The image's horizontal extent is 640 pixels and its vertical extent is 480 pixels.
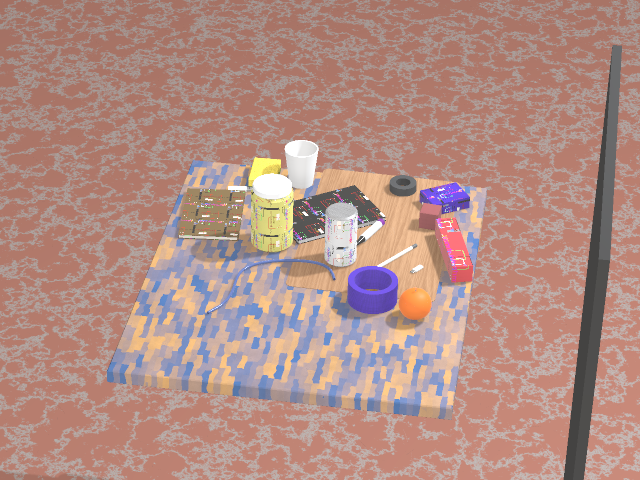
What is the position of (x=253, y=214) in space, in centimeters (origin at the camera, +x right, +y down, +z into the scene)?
(-13.8, -5.3, 402.8)

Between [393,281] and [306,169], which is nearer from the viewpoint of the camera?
[393,281]

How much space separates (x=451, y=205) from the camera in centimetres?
419.1

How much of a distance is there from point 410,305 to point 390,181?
0.505 metres

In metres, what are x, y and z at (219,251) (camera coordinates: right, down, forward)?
(-0.210, 0.024, 4.062)

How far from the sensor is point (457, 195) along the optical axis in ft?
13.792

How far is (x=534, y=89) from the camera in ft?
21.234

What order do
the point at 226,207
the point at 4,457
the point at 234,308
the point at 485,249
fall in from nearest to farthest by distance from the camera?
the point at 234,308
the point at 226,207
the point at 4,457
the point at 485,249

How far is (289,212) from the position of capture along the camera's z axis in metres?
4.022

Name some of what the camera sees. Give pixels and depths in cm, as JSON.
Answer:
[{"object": "box", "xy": [453, 250], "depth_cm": 400.6}]

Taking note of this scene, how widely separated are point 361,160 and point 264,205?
82.77 inches

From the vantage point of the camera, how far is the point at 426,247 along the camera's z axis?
4086 mm

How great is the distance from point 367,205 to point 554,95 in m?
2.375

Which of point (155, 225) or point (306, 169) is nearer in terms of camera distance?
point (306, 169)

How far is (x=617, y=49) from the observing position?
159.28 inches

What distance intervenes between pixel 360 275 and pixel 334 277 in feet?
0.238

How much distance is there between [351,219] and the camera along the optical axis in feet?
12.980

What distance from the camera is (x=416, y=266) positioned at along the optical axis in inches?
158.14
